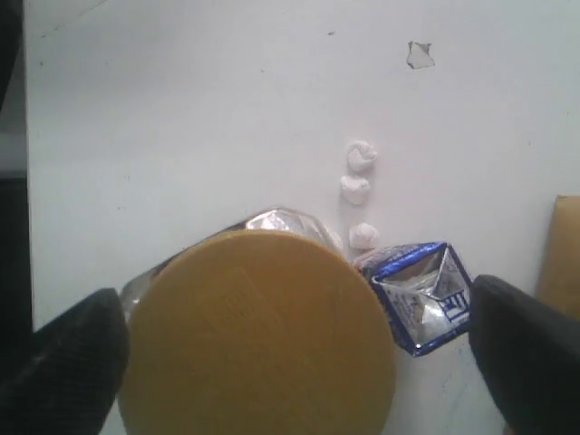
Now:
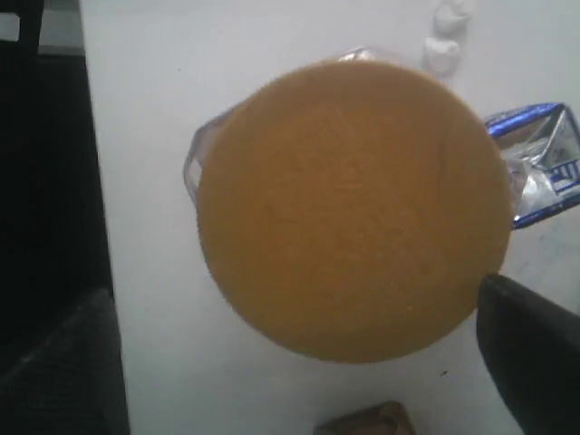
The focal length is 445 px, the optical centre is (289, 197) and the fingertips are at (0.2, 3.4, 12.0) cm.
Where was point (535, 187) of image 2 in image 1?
[431, 316]
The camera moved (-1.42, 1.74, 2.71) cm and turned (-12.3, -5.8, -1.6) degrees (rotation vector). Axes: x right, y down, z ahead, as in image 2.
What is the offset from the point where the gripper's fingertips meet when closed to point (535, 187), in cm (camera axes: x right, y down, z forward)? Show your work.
Same point in image 1: (431, 316)
Lens distortion: small
With the camera's turn undone = (431, 316) rotated by (12.3, 5.8, 1.6) degrees = (475, 225)
Shift in x = 475 − 535 = -60 px
Pixels from centre = 475 − 289 = 186 px
Depth = (focal length × move right − pixels from centre × move ahead) ÷ shift = (445 × (-1.42) − 186 × 2.71) ÷ (-60) = (-631.9 − 504.06) ÷ (-60) = -1135.96 ÷ (-60) = 18.9 cm
Right of the camera = (x − centre x) × depth ÷ focal length = (535 − 289) × 18.9 ÷ 445 = 10.4 cm
Down from the camera = (y − centre y) × depth ÷ focal length = (187 − 197) × 18.9 ÷ 445 = -0.4 cm
Offset = (right, down, depth) − fingertips = (10.4, -0.4, 18.9) − (0.2, 3.4, 12.0) = (10.2, -3.8, 6.9) cm
Between the fingers? no
